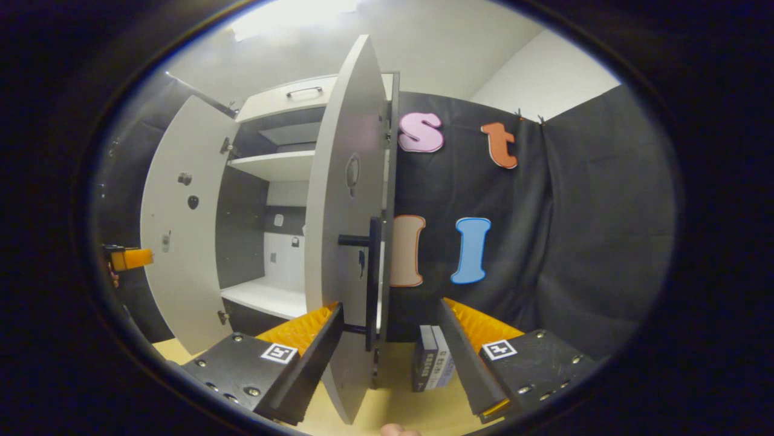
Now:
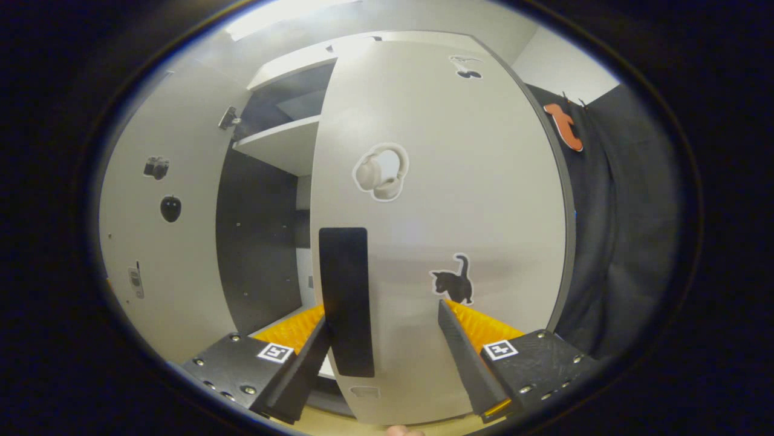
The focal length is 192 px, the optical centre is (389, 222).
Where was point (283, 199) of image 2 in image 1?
[257, 197]
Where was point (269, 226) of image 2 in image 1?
[247, 216]
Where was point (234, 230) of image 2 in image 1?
[226, 217]
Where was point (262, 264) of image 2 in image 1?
[240, 241]
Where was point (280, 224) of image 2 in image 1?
[255, 215]
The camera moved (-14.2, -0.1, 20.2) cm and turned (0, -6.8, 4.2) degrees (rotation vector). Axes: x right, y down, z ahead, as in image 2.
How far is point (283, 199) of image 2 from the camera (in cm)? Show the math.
Match in image 1: (257, 197)
Lens distortion: too large to triangulate
Depth ~ 42.9 cm
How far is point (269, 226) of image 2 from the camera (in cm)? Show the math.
Match in image 1: (247, 216)
Lens distortion: too large to triangulate
Depth ~ 37.4 cm
